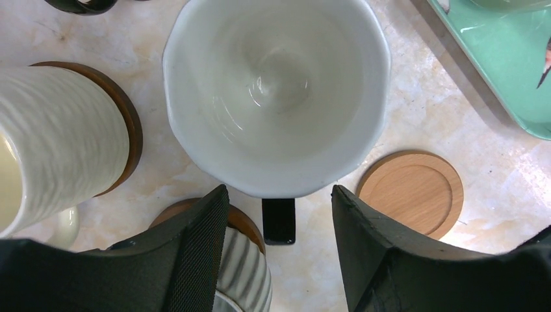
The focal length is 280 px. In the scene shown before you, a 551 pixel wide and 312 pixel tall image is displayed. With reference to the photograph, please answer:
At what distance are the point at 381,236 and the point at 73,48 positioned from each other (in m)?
0.251

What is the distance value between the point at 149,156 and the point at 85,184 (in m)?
0.060

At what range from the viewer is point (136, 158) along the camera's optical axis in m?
0.227

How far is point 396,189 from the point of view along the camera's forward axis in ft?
0.760

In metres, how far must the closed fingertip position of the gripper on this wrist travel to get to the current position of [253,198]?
0.098

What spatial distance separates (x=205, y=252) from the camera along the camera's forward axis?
100mm

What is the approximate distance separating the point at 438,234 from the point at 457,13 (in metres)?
0.175

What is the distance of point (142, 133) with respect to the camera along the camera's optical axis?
22.9 centimetres

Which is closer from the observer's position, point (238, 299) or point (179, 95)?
point (179, 95)

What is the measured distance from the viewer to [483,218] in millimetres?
243

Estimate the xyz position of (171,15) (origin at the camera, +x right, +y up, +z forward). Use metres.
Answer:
(-0.080, 0.103, 0.204)

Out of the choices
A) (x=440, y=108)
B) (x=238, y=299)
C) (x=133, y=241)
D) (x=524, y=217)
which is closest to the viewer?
(x=133, y=241)

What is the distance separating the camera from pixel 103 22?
0.207m

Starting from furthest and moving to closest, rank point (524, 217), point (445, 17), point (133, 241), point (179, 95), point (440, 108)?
point (524, 217) → point (440, 108) → point (445, 17) → point (179, 95) → point (133, 241)

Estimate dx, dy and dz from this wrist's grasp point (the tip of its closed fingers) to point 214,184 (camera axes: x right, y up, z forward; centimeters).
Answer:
(-5.6, -0.5, 9.0)

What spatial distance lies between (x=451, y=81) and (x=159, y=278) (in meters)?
0.234

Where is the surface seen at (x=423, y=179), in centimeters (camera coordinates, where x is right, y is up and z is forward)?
(11.7, -1.9, 22.8)

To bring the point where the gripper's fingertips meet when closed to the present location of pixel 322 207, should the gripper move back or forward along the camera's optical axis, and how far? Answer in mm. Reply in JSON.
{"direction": "forward", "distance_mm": 94}

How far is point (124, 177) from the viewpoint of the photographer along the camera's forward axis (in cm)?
22.8

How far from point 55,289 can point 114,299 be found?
15 millimetres

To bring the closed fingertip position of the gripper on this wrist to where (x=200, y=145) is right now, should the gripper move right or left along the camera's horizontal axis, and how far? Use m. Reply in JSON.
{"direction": "left", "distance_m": 0.031}

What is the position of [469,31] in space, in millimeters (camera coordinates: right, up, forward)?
(136, 89, 199)

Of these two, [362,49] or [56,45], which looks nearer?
[362,49]

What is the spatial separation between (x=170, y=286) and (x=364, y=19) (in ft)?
0.321

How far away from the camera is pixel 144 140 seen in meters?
0.231

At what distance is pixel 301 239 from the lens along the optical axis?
0.253m

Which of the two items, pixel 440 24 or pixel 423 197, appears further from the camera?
pixel 423 197
